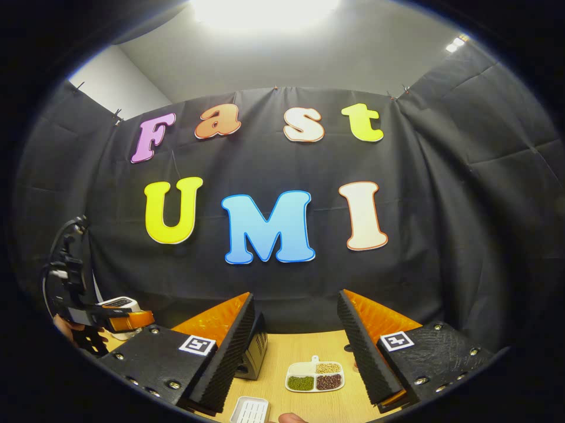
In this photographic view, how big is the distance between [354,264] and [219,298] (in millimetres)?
553

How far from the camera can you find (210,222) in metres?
0.707

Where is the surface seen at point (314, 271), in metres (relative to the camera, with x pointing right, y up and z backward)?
(0.118, -0.252, -0.663)

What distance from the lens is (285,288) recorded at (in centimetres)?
65.2

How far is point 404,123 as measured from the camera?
0.765 metres

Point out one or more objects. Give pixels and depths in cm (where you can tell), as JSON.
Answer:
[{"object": "oven", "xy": [253, 353], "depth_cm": 34.2}, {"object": "small white ribbed tray", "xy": [250, 410]}]

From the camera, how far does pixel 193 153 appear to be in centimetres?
75.1

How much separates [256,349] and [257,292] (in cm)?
29.1

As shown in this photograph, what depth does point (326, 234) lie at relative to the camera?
0.688m

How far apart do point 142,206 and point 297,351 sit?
3.048ft

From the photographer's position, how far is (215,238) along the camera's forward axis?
27.41 inches

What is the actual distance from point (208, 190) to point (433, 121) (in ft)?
3.675

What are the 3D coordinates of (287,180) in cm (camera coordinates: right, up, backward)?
(1.9, 13.9, -72.9)

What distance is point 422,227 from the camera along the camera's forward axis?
65.9 cm

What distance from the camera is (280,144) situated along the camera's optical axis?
0.758 meters
